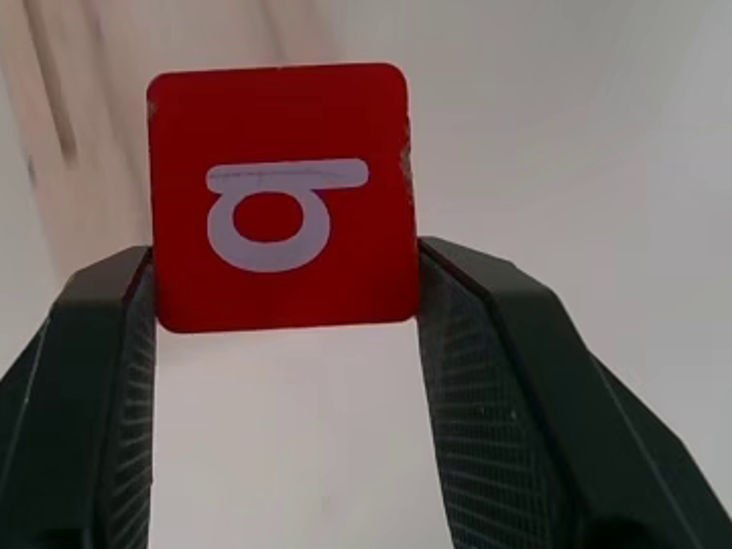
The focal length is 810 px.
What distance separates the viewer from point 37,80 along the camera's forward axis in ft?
0.527

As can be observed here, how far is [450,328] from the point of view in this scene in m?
0.090

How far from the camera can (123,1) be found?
0.164m

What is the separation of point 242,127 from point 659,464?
0.059m

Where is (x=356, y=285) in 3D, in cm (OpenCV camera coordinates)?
(-0.1, 0.1, 9.8)

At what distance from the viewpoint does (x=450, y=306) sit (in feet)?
0.293

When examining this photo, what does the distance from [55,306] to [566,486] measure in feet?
0.153

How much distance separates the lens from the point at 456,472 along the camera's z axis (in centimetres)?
8.8

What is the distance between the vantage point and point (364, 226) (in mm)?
99

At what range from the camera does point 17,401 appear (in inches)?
2.55

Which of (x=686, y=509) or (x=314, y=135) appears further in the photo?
(x=314, y=135)

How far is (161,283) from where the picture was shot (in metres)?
0.095

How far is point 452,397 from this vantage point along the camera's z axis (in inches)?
3.52

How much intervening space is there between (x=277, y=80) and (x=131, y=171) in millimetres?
72

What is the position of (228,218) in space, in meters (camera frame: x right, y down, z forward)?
(-0.017, -0.007, 0.097)

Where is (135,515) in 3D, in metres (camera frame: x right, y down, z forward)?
(-0.021, 0.022, 0.072)

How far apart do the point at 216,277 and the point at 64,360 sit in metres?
0.030

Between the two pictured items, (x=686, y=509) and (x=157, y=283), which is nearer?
(x=686, y=509)
